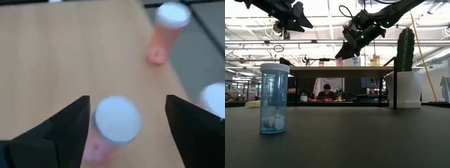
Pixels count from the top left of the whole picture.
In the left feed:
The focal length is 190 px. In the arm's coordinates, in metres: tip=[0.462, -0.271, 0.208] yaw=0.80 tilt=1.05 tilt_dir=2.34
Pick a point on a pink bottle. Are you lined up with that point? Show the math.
Pink bottle: pixel (114, 127)
Where the gripper would land, going straight down: (127, 102)
Error right in the picture: about -0.007 m
Error up in the picture: about -0.015 m
Picture right, in the arm's axes = (cos(yaw), sin(yaw)) = (cos(0.80), sin(0.80)) = (0.697, 0.717)
Picture up, in the arm's axes = (-sin(yaw), cos(yaw)) = (-0.717, 0.697)
Move = error right * picture right + error up * picture up = -0.007 * (0.697, 0.717) + (-0.015) * (-0.717, 0.697) = (0.006, -0.015) m
Target = tip + move = (0.462, -0.271) + (0.006, -0.015) = (0.468, -0.286) m
Distance to move = sqrt(0.006^2 + (-0.015)^2) = 0.016 m
Lined up (within 0.02 m)? 0.016 < 0.02, so yes
